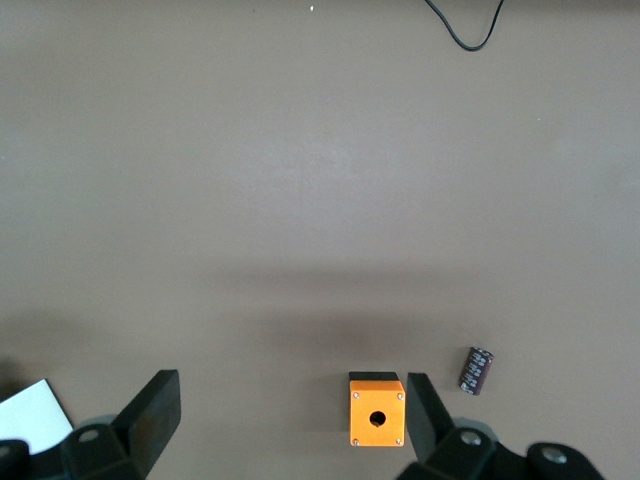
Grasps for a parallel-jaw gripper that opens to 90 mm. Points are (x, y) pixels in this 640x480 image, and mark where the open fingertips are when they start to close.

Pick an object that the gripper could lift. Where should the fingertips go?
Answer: [[471, 396], [478, 340]]

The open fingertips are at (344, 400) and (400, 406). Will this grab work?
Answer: Yes

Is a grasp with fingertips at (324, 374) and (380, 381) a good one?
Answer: No

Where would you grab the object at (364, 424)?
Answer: [[342, 407], [403, 407]]

